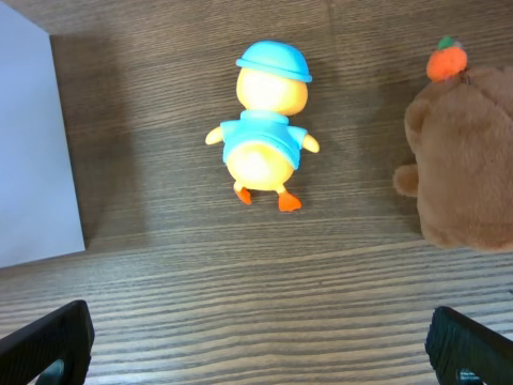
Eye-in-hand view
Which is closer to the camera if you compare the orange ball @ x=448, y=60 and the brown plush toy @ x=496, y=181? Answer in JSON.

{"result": "brown plush toy"}

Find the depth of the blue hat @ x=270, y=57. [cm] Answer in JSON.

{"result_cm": 22.9}

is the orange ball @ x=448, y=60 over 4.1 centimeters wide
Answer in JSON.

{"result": false}

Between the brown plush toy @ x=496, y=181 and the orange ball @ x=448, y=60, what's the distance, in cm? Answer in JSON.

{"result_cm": 8.5}

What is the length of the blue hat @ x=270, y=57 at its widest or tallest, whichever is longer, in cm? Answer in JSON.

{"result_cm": 4.3}

